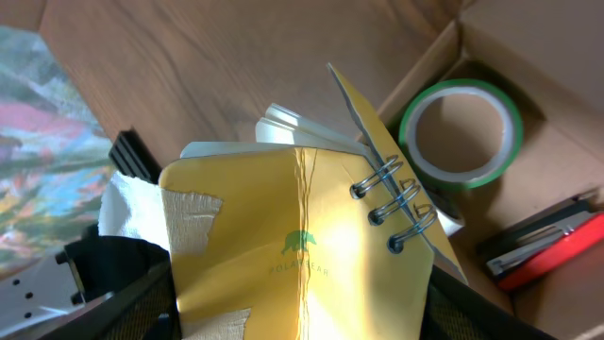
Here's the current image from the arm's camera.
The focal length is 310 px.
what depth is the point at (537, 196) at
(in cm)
27 cm
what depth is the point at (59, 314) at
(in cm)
32 cm
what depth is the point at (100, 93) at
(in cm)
56 cm
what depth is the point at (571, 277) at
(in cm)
23 cm
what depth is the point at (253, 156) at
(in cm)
8 cm
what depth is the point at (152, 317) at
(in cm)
8 cm
